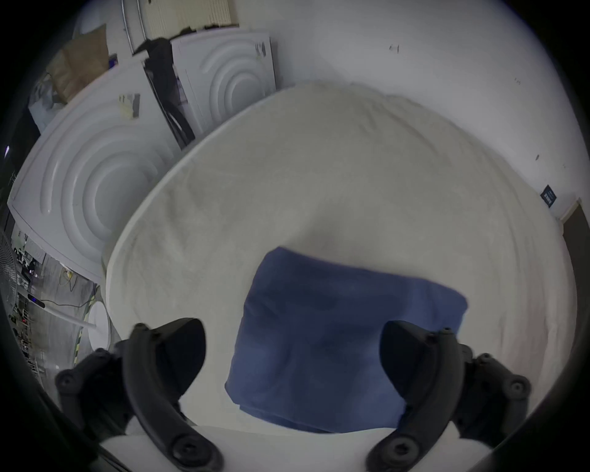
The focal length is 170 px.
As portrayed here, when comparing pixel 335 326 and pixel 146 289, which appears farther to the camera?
pixel 146 289

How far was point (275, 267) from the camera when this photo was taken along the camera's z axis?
0.208 metres

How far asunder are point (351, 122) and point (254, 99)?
606 mm

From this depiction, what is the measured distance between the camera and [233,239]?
0.234 m

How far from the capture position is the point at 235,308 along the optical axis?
7.54 inches

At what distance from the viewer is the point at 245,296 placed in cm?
19.8

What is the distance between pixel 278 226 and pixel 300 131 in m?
0.251

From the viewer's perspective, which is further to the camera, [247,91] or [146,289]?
[247,91]

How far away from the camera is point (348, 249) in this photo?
0.218 m

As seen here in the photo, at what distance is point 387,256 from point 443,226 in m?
0.130

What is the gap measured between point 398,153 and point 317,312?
1.153 ft

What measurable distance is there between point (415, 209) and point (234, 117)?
1.716 feet

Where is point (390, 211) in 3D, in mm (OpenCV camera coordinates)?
(144, -39, 239)

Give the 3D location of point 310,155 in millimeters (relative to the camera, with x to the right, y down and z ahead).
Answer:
(28, -153, 305)

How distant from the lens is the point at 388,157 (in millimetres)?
297

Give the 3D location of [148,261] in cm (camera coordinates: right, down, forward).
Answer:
(-24.9, 4.1, 22.8)

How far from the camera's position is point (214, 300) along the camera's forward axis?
0.197m

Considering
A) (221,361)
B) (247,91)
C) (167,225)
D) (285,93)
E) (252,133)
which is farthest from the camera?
(247,91)

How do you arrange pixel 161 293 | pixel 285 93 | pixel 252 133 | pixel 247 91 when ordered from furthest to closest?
pixel 247 91 > pixel 285 93 > pixel 252 133 > pixel 161 293

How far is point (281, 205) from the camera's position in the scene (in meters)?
0.255

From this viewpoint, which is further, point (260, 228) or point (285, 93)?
point (285, 93)

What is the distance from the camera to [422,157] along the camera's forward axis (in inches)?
11.94

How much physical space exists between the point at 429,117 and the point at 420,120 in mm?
120
